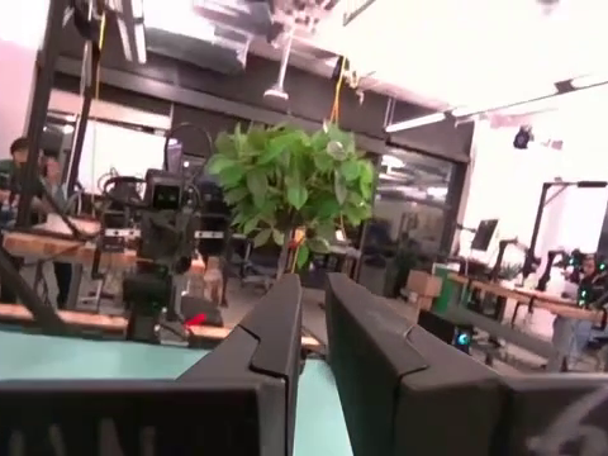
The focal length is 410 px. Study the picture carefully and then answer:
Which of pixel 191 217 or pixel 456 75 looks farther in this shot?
pixel 456 75

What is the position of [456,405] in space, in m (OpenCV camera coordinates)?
(0.016, 0.019, 0.045)

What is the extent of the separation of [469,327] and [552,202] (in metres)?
1.32

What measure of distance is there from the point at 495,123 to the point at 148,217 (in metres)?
5.10

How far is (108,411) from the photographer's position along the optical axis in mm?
33

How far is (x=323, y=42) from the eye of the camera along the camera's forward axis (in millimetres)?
3941

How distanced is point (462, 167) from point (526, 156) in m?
0.91

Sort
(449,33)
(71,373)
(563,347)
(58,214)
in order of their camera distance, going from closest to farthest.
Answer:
(71,373) → (58,214) → (563,347) → (449,33)

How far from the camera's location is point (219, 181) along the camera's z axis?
506 millimetres

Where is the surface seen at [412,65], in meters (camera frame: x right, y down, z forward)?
(1.065, -1.610, 4.121)

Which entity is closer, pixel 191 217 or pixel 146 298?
pixel 191 217

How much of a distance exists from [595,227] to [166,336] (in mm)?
3997

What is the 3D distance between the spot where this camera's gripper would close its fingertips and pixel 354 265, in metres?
4.92

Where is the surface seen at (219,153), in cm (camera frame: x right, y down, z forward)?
(-10.6, -9.3, 51.1)

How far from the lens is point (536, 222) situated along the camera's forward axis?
3.58m

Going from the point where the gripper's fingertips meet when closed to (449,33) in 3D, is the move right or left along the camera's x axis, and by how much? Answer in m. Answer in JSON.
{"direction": "right", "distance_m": 1.236}

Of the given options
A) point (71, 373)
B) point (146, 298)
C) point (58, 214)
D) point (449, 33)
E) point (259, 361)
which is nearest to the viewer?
point (259, 361)

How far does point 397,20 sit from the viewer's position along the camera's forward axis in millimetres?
3531

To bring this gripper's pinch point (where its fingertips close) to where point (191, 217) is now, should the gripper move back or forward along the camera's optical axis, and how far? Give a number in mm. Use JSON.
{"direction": "forward", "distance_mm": 473}

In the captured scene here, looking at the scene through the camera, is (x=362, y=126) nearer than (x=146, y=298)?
No

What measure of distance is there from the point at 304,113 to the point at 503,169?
2225 millimetres

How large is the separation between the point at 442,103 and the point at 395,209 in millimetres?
1312

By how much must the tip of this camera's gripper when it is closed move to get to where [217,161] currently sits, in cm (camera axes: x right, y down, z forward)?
(-11.2, -10.0, 39.4)

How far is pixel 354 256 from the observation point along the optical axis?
191.47 inches

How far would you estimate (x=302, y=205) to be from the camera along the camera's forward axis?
1.577 feet

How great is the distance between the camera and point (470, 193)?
4.92 meters

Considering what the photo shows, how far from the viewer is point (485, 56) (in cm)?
380.5
